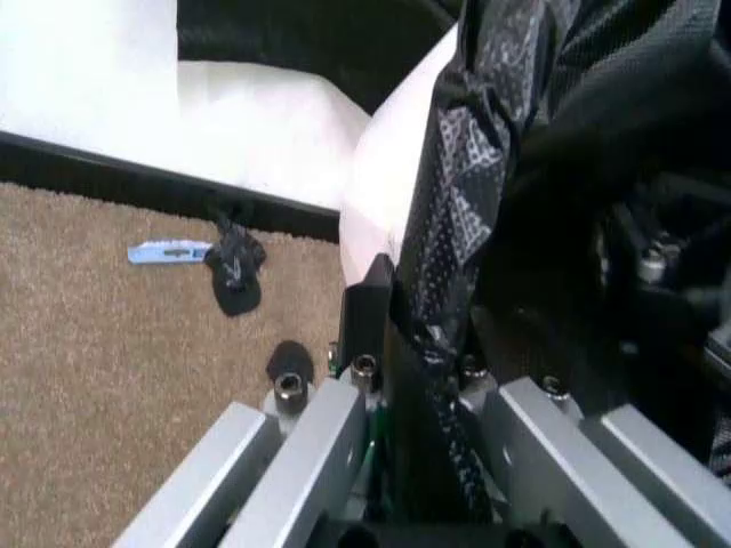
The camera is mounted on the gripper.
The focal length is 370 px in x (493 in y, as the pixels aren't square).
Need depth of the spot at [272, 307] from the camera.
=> 0.510 m
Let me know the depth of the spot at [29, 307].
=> 0.367 m
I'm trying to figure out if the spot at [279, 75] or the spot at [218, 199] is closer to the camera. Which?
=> the spot at [279, 75]
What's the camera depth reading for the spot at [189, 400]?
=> 0.404 m
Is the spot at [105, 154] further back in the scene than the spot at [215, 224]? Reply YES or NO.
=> NO
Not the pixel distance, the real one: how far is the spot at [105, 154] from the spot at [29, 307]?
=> 0.147 m
